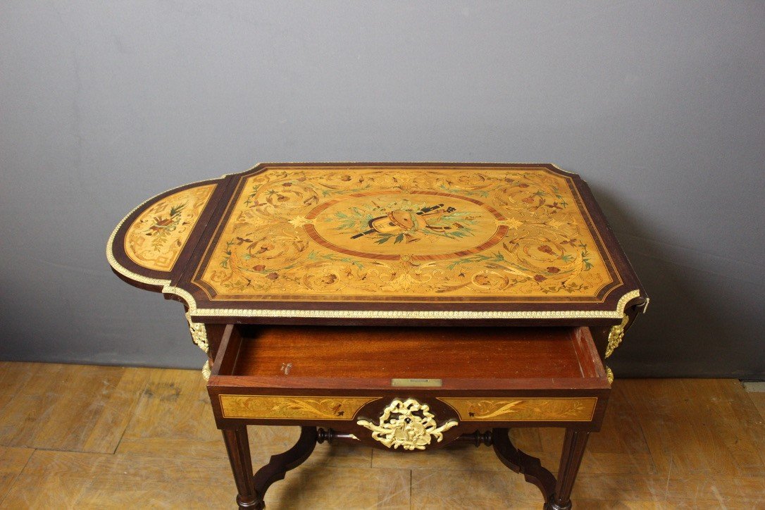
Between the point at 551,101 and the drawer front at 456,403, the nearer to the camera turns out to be the drawer front at 456,403.
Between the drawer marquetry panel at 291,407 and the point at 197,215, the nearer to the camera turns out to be the drawer marquetry panel at 291,407.
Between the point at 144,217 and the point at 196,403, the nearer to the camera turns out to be the point at 144,217.
